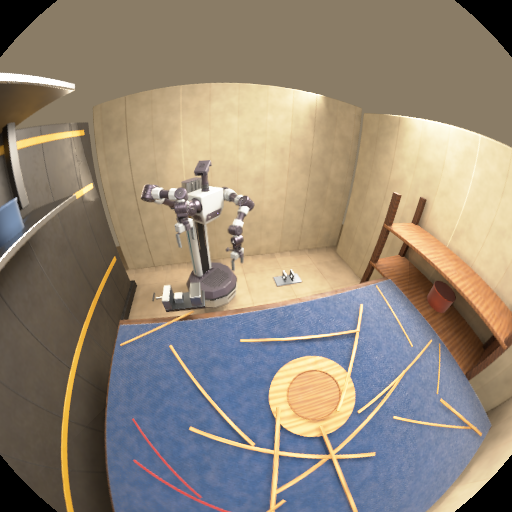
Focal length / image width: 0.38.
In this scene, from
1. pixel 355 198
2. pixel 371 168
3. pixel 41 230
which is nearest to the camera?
pixel 41 230

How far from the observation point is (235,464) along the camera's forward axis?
42.5 cm

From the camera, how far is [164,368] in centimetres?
74.8

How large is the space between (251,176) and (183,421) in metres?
2.221

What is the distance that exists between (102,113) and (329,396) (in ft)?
9.542

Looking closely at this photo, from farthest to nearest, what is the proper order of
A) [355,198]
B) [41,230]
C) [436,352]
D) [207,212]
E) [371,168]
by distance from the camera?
[355,198] → [371,168] → [207,212] → [436,352] → [41,230]

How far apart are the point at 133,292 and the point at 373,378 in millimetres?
2418

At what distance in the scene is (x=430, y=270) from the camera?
4.281 ft

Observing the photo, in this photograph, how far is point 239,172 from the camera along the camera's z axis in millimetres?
2037

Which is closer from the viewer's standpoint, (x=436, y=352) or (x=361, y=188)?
(x=436, y=352)

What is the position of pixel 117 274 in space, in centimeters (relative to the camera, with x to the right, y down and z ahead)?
(-147.1, 19.6, 170.6)

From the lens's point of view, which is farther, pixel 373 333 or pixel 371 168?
pixel 371 168

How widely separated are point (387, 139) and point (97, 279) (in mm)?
3170

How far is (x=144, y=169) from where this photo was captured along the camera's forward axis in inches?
67.97

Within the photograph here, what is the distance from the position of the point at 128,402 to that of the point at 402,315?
5.384 ft

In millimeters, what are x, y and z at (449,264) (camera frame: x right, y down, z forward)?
(1363, 60, 891)

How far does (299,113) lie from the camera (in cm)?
175.2

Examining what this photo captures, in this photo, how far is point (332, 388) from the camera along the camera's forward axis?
2.247 ft

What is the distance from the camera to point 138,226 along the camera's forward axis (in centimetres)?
207.3

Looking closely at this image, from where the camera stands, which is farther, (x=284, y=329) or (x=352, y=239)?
(x=352, y=239)

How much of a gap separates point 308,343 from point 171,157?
2.063 metres

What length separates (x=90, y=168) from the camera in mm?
1162

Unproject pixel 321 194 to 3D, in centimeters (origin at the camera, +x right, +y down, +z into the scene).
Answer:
(88.0, -82.6, 243.5)
